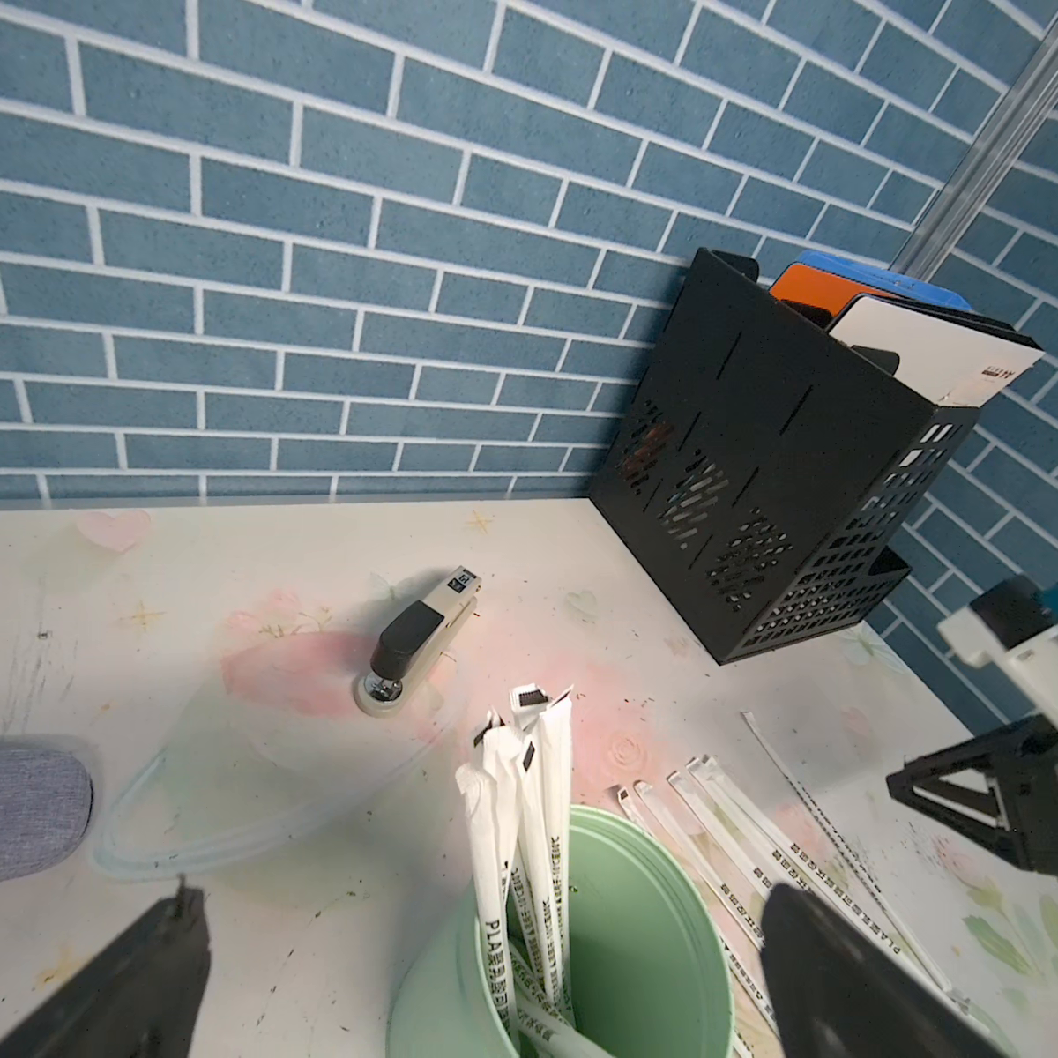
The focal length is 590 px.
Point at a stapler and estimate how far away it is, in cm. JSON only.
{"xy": [421, 629], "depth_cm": 43.2}
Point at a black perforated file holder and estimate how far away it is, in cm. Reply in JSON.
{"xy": [774, 460], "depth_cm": 51.6}
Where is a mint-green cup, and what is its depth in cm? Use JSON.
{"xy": [680, 986], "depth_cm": 24.3}
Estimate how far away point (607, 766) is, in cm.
46.4
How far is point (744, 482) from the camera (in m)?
0.544
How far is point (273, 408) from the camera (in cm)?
52.3
